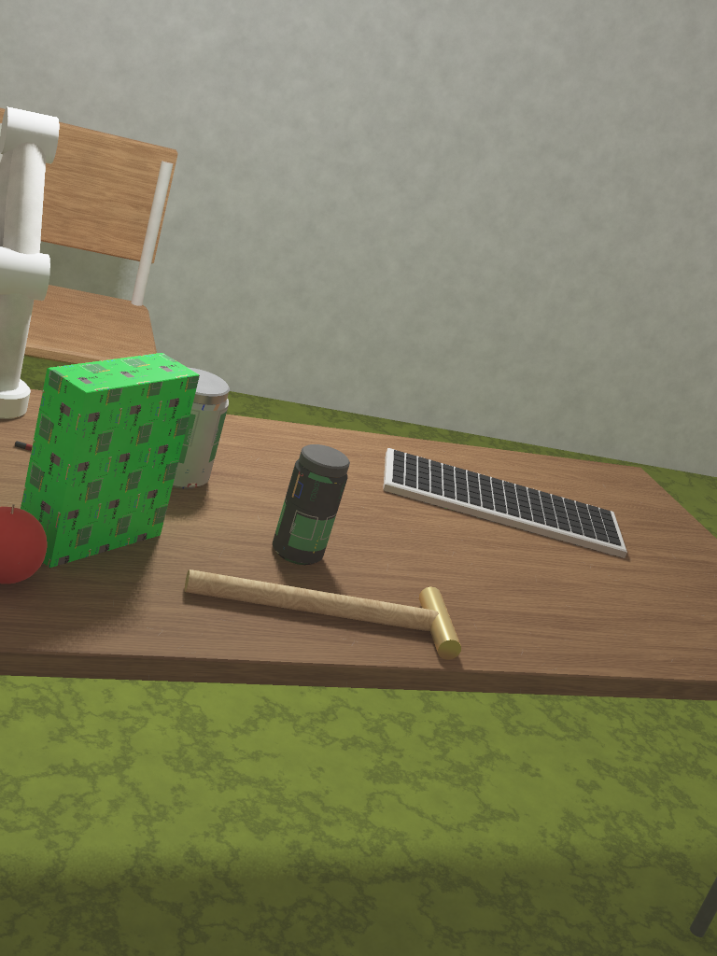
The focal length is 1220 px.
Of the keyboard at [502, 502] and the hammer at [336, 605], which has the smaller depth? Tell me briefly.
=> That would be the hammer.
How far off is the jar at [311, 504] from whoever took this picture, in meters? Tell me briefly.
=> 1.42 meters, roughly.
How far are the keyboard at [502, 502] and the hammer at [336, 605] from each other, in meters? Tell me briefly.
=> About 0.47 meters.
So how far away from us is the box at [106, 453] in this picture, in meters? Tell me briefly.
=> It's 1.28 meters away.
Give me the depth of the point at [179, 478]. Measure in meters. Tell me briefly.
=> Around 1.53 meters.
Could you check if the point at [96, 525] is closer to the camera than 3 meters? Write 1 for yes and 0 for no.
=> 1
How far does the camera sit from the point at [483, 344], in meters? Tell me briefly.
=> Depth: 4.06 meters.
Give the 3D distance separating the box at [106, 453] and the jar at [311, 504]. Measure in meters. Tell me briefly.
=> They're about 0.26 meters apart.
